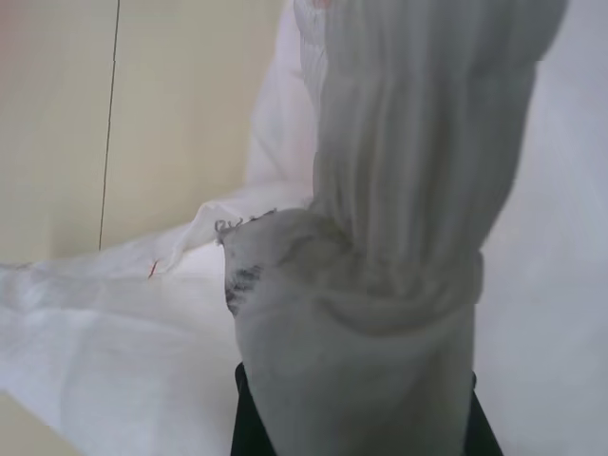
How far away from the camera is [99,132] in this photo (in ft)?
0.95

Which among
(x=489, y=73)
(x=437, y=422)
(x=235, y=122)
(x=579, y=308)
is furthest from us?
(x=235, y=122)

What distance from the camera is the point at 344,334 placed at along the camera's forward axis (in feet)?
0.24

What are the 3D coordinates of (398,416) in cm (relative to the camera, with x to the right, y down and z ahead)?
(1.7, 3.3, 6.6)

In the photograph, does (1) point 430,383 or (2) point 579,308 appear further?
(2) point 579,308

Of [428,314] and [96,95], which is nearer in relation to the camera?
[428,314]

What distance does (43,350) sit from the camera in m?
0.20

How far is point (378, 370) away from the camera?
0.07 m

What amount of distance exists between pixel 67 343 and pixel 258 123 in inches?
6.35

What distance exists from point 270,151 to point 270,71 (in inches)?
2.02

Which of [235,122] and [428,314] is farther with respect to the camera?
[235,122]

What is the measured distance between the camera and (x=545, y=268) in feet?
0.55

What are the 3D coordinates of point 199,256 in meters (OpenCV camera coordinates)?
(-0.052, 0.013, 0.185)

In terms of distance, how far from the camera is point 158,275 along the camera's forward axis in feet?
0.63

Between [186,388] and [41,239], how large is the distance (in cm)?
21.3

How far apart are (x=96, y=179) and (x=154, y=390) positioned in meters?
0.18

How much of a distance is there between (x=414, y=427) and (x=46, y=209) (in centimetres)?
33.4

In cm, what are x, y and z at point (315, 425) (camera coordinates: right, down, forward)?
(0.2, 3.3, 6.4)

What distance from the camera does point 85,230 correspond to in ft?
0.91

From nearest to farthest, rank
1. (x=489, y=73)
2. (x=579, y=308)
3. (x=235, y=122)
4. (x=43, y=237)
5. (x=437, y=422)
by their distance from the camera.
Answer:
(x=437, y=422) < (x=489, y=73) < (x=579, y=308) < (x=235, y=122) < (x=43, y=237)

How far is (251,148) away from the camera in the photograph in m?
0.23

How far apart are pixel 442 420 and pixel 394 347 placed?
0.01 m

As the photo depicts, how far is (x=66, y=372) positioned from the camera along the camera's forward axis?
192 millimetres
